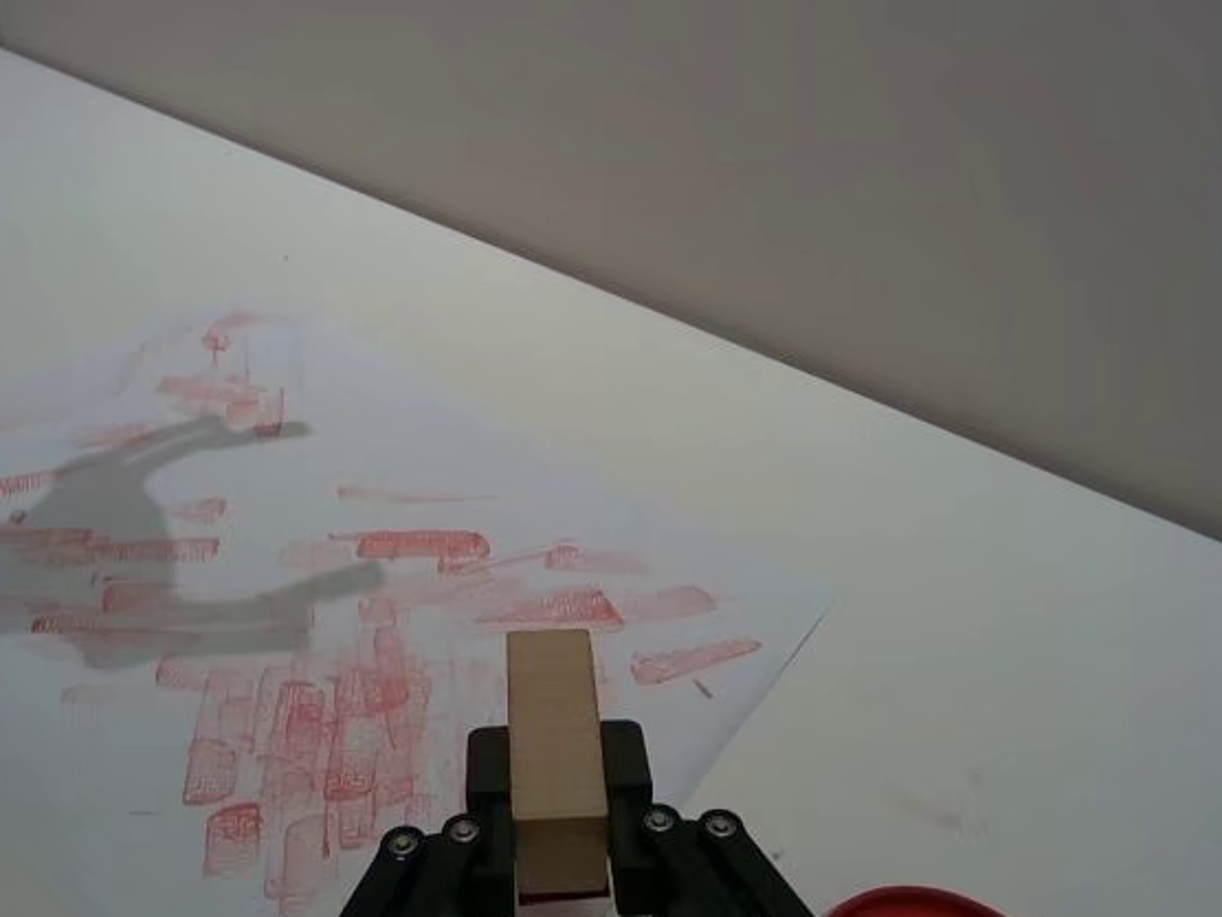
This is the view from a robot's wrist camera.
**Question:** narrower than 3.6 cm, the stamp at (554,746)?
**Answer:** yes

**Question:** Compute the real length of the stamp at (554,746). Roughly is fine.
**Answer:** 5 cm

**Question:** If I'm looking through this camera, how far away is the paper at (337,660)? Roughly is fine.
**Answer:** 25 cm

